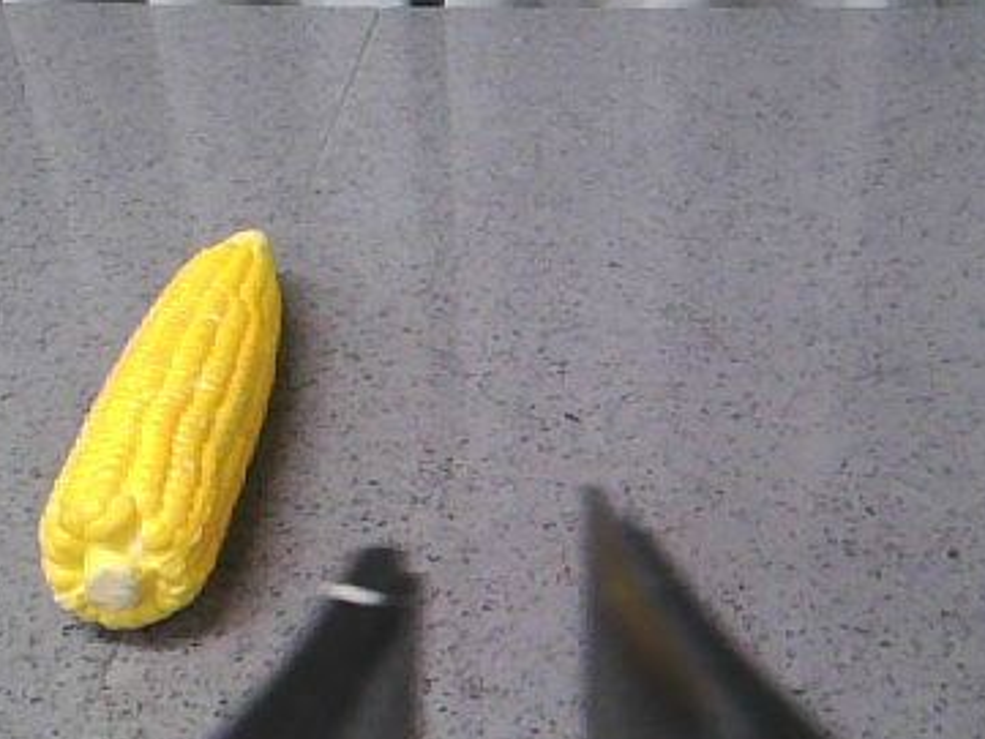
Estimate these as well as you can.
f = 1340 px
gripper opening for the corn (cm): 4.6
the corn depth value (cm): 35.6
